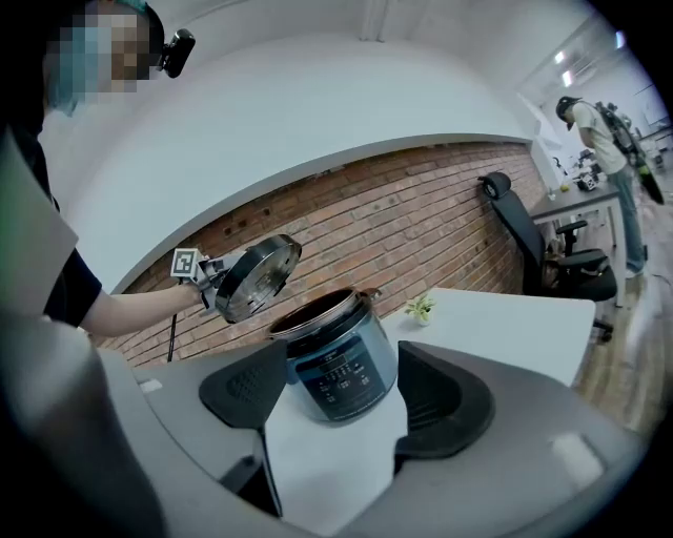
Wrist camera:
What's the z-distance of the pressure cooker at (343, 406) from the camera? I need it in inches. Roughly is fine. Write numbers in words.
Eight inches
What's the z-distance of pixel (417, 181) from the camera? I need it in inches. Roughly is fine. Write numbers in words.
Twenty-eight inches
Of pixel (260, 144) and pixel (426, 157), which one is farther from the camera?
Pixel (426, 157)
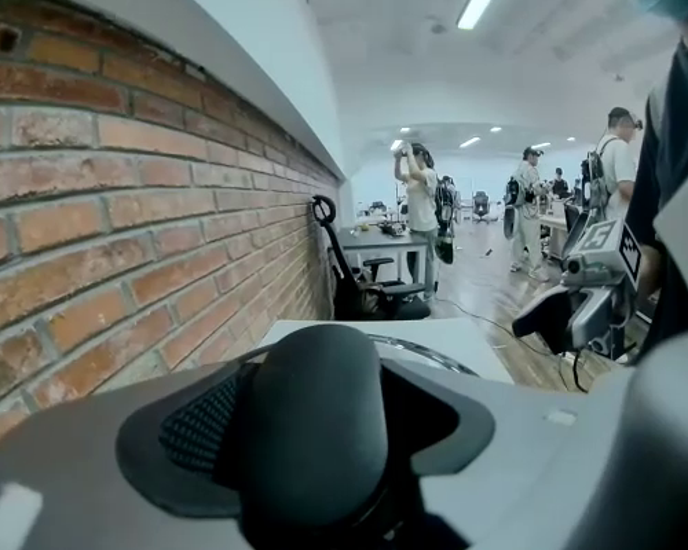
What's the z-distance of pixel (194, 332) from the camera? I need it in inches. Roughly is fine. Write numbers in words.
Twelve inches
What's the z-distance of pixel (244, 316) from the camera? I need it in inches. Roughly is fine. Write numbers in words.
Nineteen inches
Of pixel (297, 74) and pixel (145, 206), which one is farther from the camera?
Pixel (297, 74)
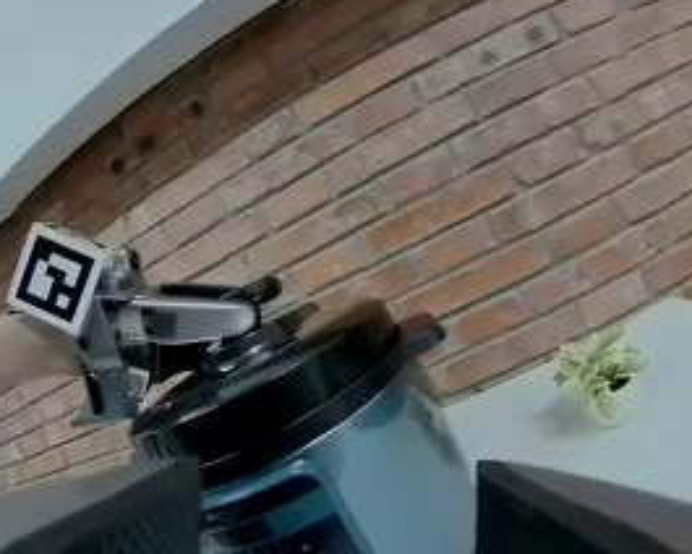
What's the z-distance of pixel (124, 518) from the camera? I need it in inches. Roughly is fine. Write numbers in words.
Two inches
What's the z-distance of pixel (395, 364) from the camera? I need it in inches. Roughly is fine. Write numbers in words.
Ten inches
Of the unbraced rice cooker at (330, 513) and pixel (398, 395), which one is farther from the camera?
Pixel (398, 395)
